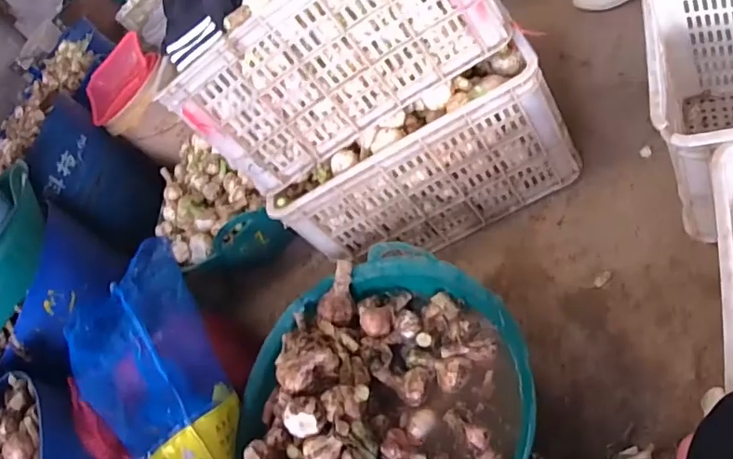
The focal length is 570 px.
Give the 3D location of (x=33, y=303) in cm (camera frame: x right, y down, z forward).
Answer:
(-79.0, 14.9, 115.9)

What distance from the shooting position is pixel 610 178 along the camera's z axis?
3.349ft

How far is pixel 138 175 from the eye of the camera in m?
2.057

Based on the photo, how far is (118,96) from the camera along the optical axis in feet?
5.728

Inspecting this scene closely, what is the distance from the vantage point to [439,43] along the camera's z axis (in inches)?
34.18

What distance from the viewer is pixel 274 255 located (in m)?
1.367

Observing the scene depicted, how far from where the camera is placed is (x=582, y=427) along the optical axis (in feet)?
2.604

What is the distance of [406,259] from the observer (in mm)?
916

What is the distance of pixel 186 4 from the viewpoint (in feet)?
2.668

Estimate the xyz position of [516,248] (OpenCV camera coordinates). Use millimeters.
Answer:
(278, 35, 1038)

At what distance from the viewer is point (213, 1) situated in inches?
31.16

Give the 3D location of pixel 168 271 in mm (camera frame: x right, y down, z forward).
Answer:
(-440, 84, 1205)
